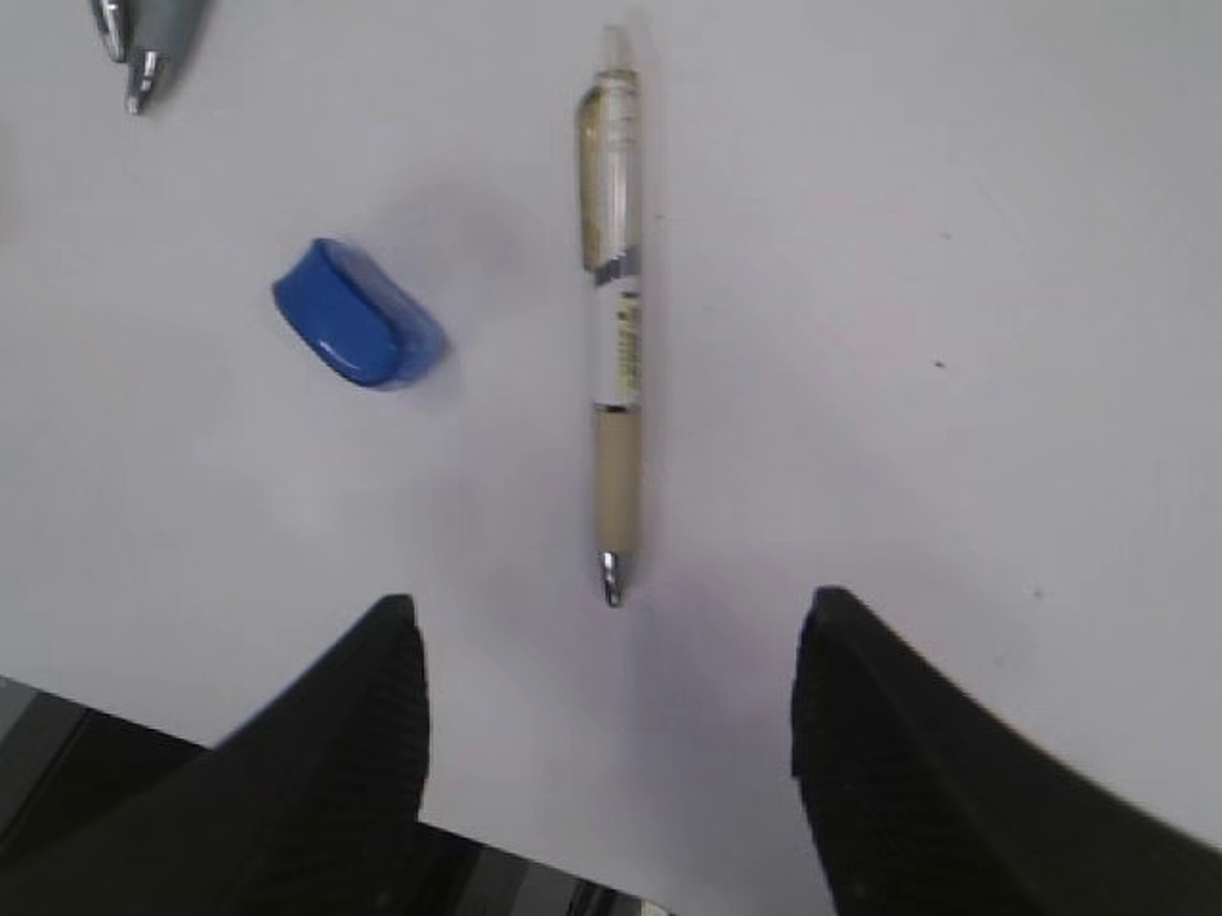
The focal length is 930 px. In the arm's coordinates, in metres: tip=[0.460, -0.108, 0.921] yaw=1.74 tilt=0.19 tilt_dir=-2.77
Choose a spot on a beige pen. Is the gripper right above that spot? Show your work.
Beige pen: at (611, 361)
Going straight down, the gripper lands at: (616, 406)
Error right in the picture: about -0.001 m
Error up in the picture: about 0.011 m
Picture right, in the arm's axes = (cos(yaw), sin(yaw)) = (cos(1.74), sin(1.74)) = (-0.168, 0.986)
Picture up, in the arm's axes = (-sin(yaw), cos(yaw)) = (-0.986, -0.168)
Move = error right * picture right + error up * picture up = -0.001 * (-0.168, 0.986) + 0.011 * (-0.986, -0.168) = (-0.011, -0.003) m
Target = tip + move = (0.460, -0.108) + (-0.011, -0.003) = (0.449, -0.111) m
Distance to move = sqrt((-0.011)^2 + (-0.003)^2) = 0.011 m
Lined up (within 0.02 m)? 0.011 < 0.02, so yes
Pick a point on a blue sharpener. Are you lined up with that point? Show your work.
Blue sharpener: at (358, 313)
Going straight down, the gripper lands at: (616, 406)
Error right in the picture: about -0.059 m
Error up in the picture: about 0.026 m
Picture right, in the arm's axes = (cos(yaw), sin(yaw)) = (cos(1.74), sin(1.74)) = (-0.168, 0.986)
Picture up, in the arm's axes = (-sin(yaw), cos(yaw)) = (-0.986, -0.168)
Move = error right * picture right + error up * picture up = -0.059 * (-0.168, 0.986) + 0.026 * (-0.986, -0.168) = (-0.016, -0.063) m
Target = tip + move = (0.460, -0.108) + (-0.016, -0.063) = (0.444, -0.171) m
Distance to move = sqrt((-0.016)^2 + (-0.063)^2) = 0.065 m
Lined up (within 0.02 m)? 0.065 >= 0.02, so no
